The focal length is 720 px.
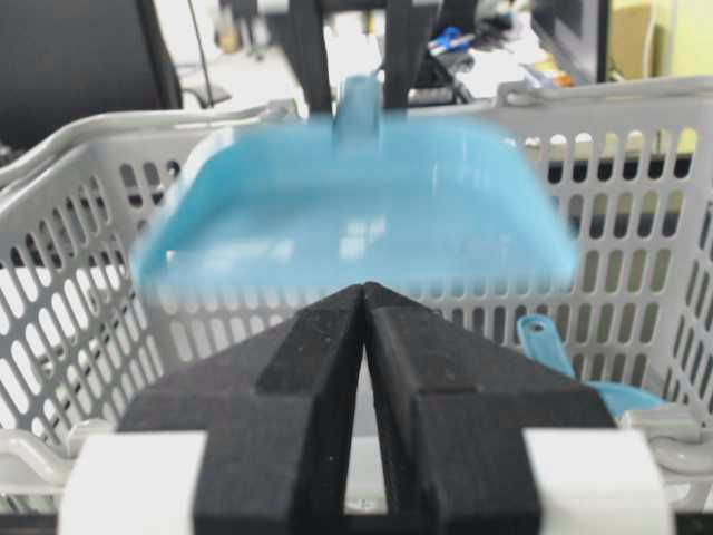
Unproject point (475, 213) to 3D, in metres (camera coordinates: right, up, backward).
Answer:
(0.047, 0.025, -0.276)

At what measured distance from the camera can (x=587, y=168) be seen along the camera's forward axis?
1.399 ft

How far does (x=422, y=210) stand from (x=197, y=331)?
246 mm

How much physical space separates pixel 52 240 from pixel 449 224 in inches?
9.38

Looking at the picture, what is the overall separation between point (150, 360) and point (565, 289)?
274mm

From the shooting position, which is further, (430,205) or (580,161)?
(580,161)

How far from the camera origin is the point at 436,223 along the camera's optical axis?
272 millimetres

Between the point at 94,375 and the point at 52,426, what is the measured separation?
0.05 metres

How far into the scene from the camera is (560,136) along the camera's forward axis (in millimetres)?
415

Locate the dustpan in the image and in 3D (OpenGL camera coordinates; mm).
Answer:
(357, 213), at (2, 25, -281)

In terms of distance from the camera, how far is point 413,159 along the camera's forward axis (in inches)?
11.73

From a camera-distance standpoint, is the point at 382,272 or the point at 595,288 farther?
the point at 595,288

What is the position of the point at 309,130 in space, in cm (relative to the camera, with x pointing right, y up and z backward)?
(-1.8, 6.0, -29.6)

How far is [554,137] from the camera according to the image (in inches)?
16.34

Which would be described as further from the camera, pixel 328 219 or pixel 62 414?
pixel 62 414

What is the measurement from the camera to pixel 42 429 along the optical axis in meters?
0.37

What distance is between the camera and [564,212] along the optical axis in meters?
0.44

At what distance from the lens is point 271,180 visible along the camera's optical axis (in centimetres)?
30.3
